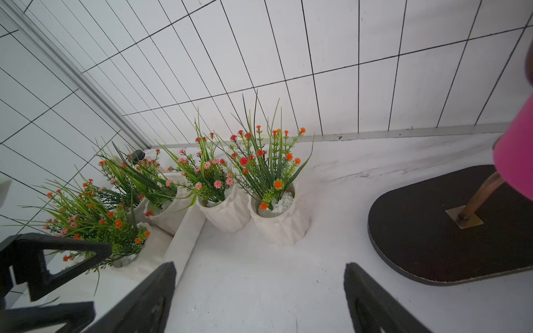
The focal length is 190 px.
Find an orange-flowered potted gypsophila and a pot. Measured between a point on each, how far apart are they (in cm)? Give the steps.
Orange-flowered potted gypsophila: pixel (267, 165), depth ≈ 25.9 cm
Pot: pixel (284, 229), depth ≈ 27.6 cm
Offset across the image ≈ 9.2 cm
Depth offset = 27.6 - 25.9 = 1.7 cm
Straight-line distance = √(offset across the image² + depth offset²) = √(9.2² + 1.7²) = 9.4 cm
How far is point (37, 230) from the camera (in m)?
0.549
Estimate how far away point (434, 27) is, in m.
0.261
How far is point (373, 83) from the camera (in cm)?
33.7
